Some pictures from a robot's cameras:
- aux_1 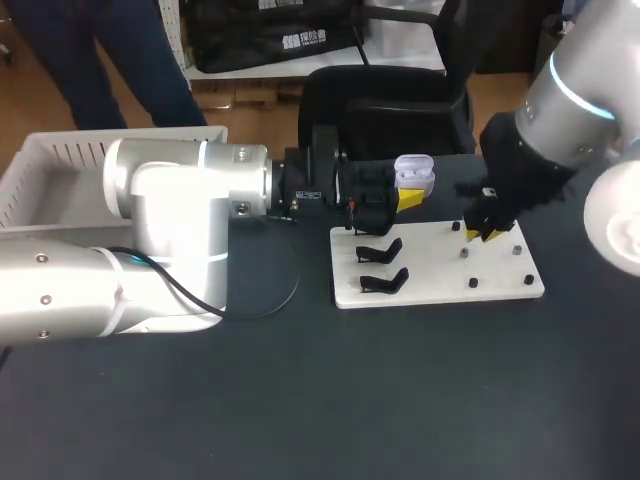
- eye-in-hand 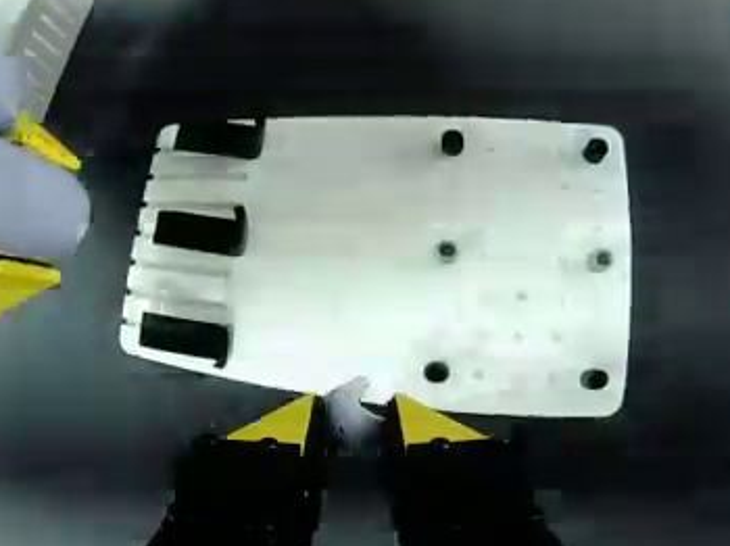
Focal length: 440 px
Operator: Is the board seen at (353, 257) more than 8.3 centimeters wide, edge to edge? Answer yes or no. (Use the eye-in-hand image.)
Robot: yes
